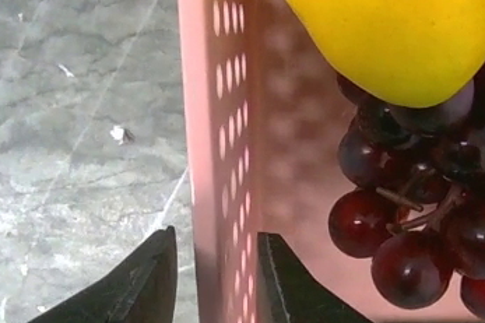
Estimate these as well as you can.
Query: What's the length of the vector from the basket near [267, 111] to the round fruit near [408, 269]? A rough figure will do.
Result: Approximately 8 centimetres.
Query: What width must the gripper clear to close on the round fruit near [408, 269]? A rough figure will do.
Result: Approximately 2 centimetres.
Query: Depth-wise, the round fruit near [408, 269] or the basket: which comes first?
Result: The round fruit.
